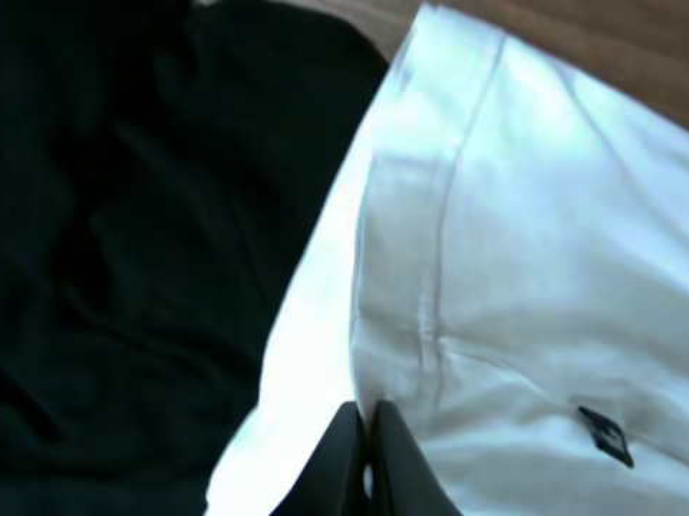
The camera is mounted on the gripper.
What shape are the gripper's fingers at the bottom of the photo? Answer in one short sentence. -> They are long and taper to narrow tips.
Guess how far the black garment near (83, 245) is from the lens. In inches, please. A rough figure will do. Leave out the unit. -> 7
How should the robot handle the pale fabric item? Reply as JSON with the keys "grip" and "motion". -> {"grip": "pinch a fold or edge of the fabric between the fingertips", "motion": "lift slowly so the fabric does not slip or snag"}
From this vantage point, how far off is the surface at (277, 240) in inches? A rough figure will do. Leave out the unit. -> 7
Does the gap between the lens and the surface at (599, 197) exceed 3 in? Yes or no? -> Yes
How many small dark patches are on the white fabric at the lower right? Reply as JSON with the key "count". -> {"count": 1}
